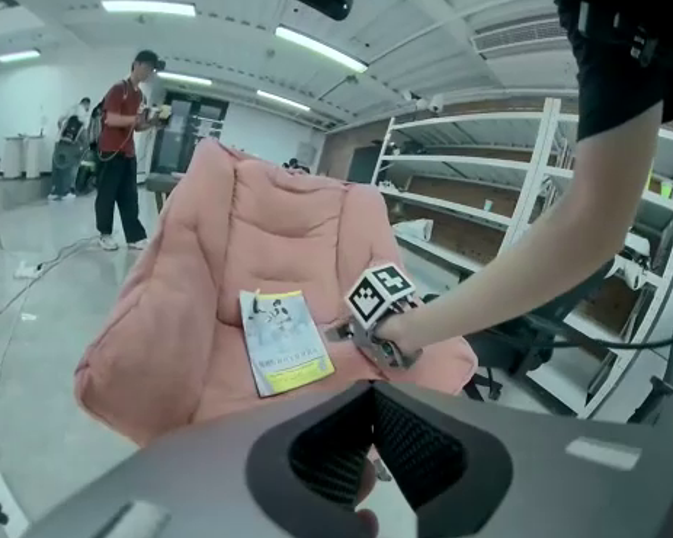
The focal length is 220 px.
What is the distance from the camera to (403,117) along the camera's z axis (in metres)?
3.288

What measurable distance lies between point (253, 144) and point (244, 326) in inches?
251.10

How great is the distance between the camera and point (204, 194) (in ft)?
1.682

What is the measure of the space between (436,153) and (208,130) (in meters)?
5.998

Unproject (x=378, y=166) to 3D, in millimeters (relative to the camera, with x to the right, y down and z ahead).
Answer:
(539, -1385, 2763)

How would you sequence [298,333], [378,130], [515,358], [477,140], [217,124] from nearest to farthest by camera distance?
[298,333] < [515,358] < [477,140] < [378,130] < [217,124]

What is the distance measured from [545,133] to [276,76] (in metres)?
4.954

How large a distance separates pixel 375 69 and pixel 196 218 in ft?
12.767

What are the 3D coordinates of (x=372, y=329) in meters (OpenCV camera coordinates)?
(0.053, 0.091, 0.318)

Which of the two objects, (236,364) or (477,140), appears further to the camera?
(477,140)

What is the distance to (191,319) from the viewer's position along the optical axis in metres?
0.344

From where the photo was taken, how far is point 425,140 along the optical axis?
250.2 cm

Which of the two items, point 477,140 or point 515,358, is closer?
point 515,358

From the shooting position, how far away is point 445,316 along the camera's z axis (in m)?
0.232

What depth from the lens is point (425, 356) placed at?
1.287 feet

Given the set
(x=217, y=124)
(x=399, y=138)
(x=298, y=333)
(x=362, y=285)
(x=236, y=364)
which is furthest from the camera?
(x=217, y=124)

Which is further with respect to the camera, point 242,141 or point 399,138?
point 242,141

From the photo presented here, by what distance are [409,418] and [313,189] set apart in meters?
0.717

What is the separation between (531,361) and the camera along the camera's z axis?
61.3 centimetres

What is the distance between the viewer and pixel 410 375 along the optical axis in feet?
1.293

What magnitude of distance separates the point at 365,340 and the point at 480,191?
2.518 m

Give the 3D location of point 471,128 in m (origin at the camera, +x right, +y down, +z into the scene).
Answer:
(1.286, -1.410, 1.706)

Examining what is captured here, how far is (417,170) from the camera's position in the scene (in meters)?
2.721
